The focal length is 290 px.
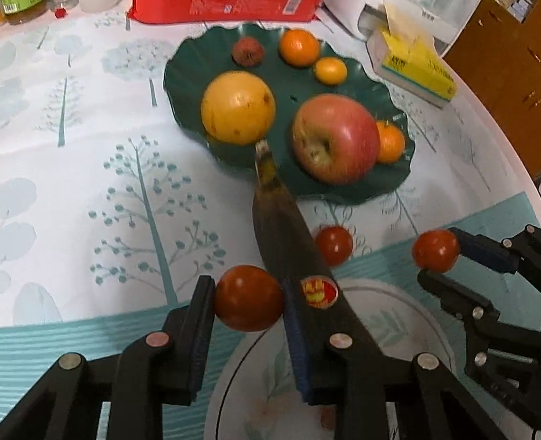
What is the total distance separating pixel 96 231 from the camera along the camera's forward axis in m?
0.158

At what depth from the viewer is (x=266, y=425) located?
0.137 metres

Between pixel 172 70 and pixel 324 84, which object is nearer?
pixel 172 70

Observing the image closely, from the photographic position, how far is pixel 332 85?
29.2 centimetres

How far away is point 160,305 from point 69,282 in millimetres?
58

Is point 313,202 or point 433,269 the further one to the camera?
point 313,202

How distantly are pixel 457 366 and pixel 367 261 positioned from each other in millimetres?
132

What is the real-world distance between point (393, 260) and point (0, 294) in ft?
0.919

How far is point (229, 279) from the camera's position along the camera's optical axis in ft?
0.358

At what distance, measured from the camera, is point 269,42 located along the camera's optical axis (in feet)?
0.938

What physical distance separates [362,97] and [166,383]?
321mm

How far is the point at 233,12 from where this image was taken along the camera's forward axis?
31.0 centimetres

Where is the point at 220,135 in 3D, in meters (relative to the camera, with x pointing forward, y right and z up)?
(0.195, -0.034, 0.059)

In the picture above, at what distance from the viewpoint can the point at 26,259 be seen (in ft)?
0.438

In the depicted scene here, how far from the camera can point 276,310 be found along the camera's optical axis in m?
0.111

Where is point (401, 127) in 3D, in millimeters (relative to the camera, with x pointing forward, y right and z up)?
(270, 137, 94)

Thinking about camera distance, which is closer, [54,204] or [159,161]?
[54,204]

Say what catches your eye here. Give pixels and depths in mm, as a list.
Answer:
- small tomato [249, 297]: 106 mm
- tablecloth [8, 156]: 155 mm
